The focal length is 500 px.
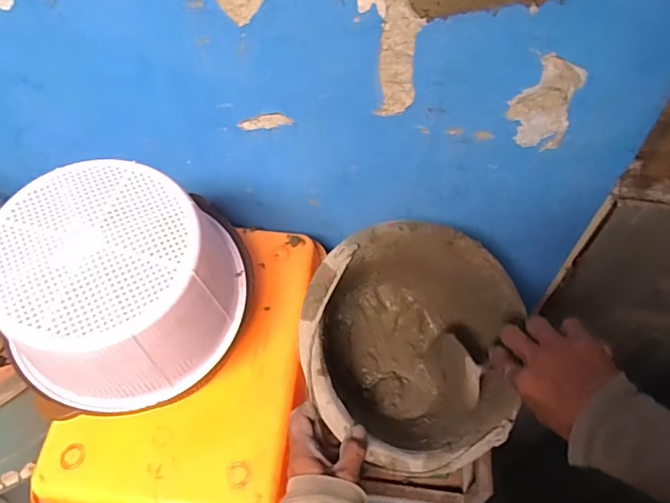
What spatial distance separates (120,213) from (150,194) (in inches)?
1.11

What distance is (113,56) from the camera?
0.536 metres

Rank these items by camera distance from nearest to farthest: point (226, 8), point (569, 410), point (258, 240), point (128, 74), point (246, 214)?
1. point (569, 410)
2. point (226, 8)
3. point (128, 74)
4. point (258, 240)
5. point (246, 214)

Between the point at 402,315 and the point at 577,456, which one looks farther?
the point at 402,315

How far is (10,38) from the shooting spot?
539 mm

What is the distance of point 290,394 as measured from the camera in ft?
1.729

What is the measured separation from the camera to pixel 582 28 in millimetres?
461

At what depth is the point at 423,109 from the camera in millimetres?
550

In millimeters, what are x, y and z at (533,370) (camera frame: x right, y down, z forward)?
(170, 102, 432)

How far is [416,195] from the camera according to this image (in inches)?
25.52

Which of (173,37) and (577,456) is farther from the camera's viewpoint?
(173,37)

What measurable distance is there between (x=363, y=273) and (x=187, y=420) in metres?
0.260

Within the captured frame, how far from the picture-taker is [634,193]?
636 millimetres

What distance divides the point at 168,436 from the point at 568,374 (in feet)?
1.236

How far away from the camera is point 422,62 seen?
0.508 metres

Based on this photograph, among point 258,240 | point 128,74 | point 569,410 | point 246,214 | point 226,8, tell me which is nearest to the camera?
point 569,410

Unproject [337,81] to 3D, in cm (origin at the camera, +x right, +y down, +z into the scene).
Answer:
(0.3, -18.0, 53.2)

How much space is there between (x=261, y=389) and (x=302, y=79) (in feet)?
1.078

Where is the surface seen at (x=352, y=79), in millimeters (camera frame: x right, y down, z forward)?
(19, -180, 528)

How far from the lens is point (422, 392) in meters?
0.616

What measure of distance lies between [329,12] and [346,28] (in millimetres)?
23

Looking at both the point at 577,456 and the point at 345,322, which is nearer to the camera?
the point at 577,456

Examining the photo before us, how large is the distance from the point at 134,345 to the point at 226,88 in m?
0.315
